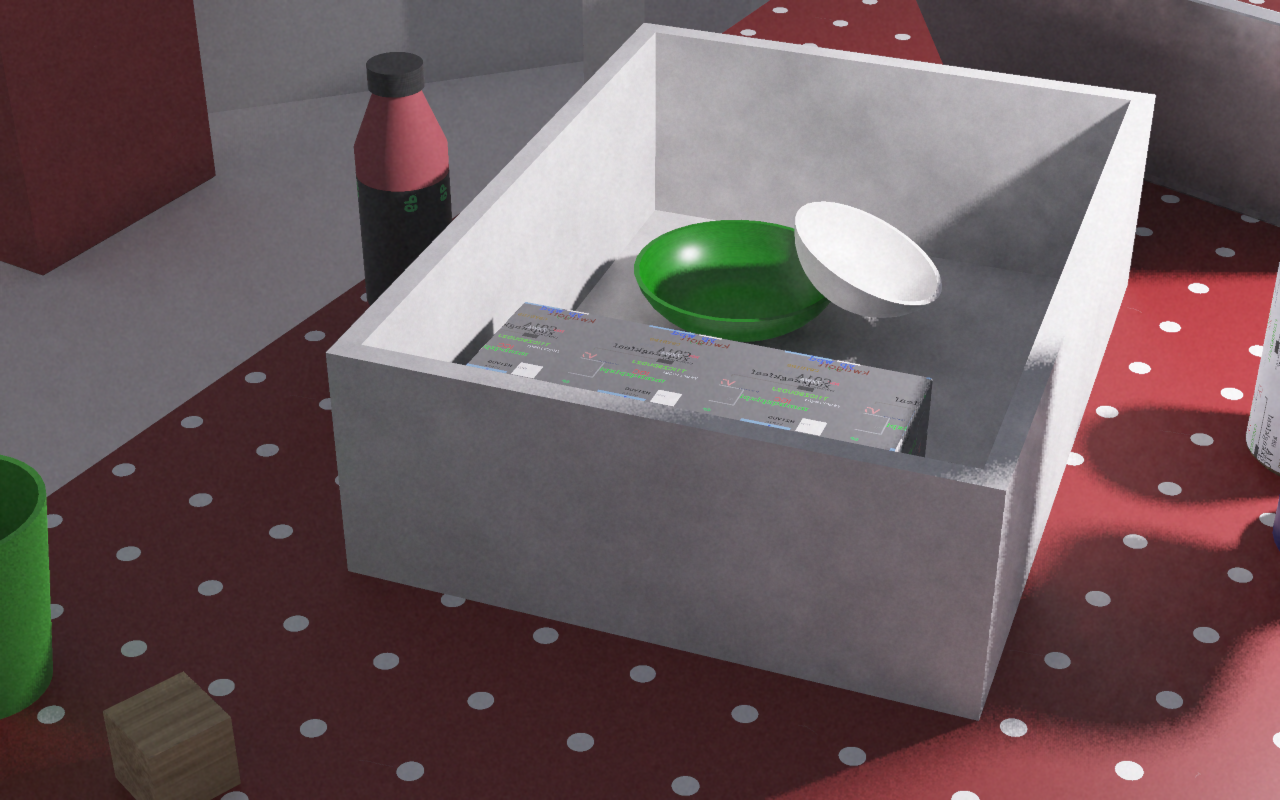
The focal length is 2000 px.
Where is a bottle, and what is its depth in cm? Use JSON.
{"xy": [399, 171], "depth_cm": 106.0}
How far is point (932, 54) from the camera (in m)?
1.452
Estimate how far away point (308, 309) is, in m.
2.867
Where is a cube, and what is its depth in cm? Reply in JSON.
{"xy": [172, 743], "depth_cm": 78.8}
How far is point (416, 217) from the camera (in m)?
1.077
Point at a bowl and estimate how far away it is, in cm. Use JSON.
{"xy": [729, 280], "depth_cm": 115.7}
